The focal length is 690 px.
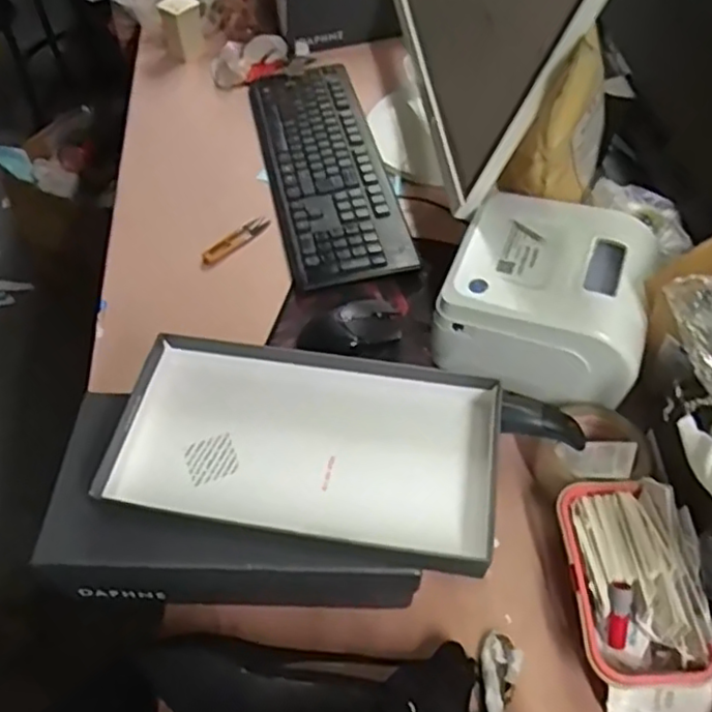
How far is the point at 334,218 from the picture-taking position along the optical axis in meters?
0.867

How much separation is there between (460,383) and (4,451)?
1200 millimetres

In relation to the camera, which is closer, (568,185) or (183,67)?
(568,185)

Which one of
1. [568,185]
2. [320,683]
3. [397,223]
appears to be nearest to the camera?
[320,683]

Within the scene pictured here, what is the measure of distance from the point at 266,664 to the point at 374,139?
68.2 centimetres

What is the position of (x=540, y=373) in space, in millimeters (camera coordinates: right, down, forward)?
(189, 17, 710)

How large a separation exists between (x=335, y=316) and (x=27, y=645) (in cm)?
91.3

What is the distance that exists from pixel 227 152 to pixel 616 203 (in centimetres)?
49.4

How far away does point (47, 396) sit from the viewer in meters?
1.538

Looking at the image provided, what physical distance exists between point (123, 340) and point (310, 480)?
0.331 meters

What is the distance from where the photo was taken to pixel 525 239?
2.224 feet

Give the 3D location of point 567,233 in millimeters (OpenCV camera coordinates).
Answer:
(207, -120, 676)

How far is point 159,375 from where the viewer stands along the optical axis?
612mm

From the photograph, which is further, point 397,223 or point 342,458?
point 397,223

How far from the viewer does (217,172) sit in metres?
0.905

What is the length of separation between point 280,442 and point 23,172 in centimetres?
113.3

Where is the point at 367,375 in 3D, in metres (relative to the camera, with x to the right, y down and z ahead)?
(0.011, 0.017, 0.621)

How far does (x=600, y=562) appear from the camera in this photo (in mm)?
568

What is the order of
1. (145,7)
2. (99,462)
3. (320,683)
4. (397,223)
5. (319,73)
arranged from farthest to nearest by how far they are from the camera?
1. (145,7)
2. (319,73)
3. (397,223)
4. (99,462)
5. (320,683)

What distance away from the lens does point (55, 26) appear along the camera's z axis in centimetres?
224.2

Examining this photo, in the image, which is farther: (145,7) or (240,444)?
(145,7)

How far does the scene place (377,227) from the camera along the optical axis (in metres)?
0.849

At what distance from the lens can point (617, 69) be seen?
2.796ft
